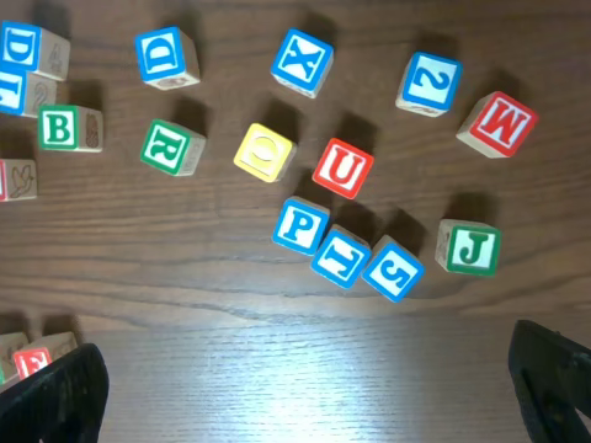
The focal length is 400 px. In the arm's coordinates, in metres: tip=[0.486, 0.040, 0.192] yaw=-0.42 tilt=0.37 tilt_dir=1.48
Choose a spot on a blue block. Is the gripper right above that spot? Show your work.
Blue block: at (340, 260)
Spot straight below the gripper: (326, 253)
Gap right in the image ~ 0.008 m
Gap up in the image ~ -0.004 m
Image right, in the arm's axes = (cos(yaw), sin(yaw)) = (cos(-0.42), sin(-0.42)) = (0.913, -0.408)
Image up, in the arm's axes = (-sin(yaw), cos(yaw)) = (0.408, 0.913)
Move = gap right * image right + gap up * image up = 0.008 * (0.913, -0.408) + (-0.004) * (0.408, 0.913) = (0.006, -0.007) m
New position = tip + move = (0.486, 0.040) + (0.006, -0.007) = (0.492, 0.033) m
Distance to move = sqrt(0.006**2 + (-0.007)**2) = 0.009 m
Lined up (within 0.02 m)? 0.009 < 0.02, so yes
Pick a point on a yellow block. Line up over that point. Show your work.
Yellow block: at (266, 151)
Spot straight below the gripper: (326, 253)
Gap right in the image ~ -0.039 m
Gap up in the image ~ 0.066 m
Image right, in the arm's axes = (cos(yaw), sin(yaw)) = (cos(-0.42), sin(-0.42)) = (0.913, -0.408)
Image up, in the arm's axes = (-sin(yaw), cos(yaw)) = (0.408, 0.913)
Move = gap right * image right + gap up * image up = -0.039 * (0.913, -0.408) + 0.066 * (0.408, 0.913) = (-0.009, 0.076) m
New position = tip + move = (0.486, 0.040) + (-0.009, 0.076) = (0.477, 0.116) m
Distance to move = sqrt((-0.009)**2 + 0.076**2) = 0.077 m
Lined up before moving (within 0.02 m)? 0.077 >= 0.02, so no
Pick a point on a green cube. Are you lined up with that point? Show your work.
Green cube: at (172, 147)
Spot straight below the gripper: (326, 253)
Gap right in the image ~ -0.103 m
Gap up in the image ~ 0.069 m
Image right, in the arm's axes = (cos(yaw), sin(yaw)) = (cos(-0.42), sin(-0.42)) = (0.913, -0.408)
Image up, in the arm's axes = (-sin(yaw), cos(yaw)) = (0.408, 0.913)
Move = gap right * image right + gap up * image up = -0.103 * (0.913, -0.408) + 0.069 * (0.408, 0.913) = (-0.066, 0.105) m
New position = tip + move = (0.486, 0.040) + (-0.066, 0.105) = (0.420, 0.145) m
Distance to move = sqrt((-0.066)**2 + 0.105**2) = 0.124 m
Lined up (within 0.02 m)? 0.124 >= 0.02, so no
